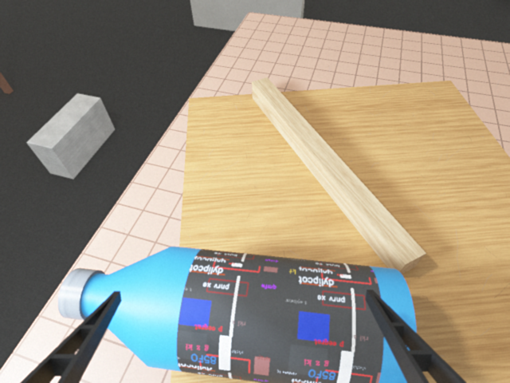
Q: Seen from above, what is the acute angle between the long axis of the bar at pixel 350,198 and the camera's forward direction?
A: 25°
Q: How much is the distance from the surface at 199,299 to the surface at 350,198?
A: 148 mm
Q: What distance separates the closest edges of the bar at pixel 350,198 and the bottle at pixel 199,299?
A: 25 mm
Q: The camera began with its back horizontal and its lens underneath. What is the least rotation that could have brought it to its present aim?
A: 38°
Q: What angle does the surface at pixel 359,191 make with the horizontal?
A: 0°
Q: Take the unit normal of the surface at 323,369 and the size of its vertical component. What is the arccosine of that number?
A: 56°
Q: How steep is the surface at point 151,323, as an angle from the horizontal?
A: 36°
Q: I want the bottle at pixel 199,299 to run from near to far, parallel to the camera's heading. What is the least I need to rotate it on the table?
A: 81°
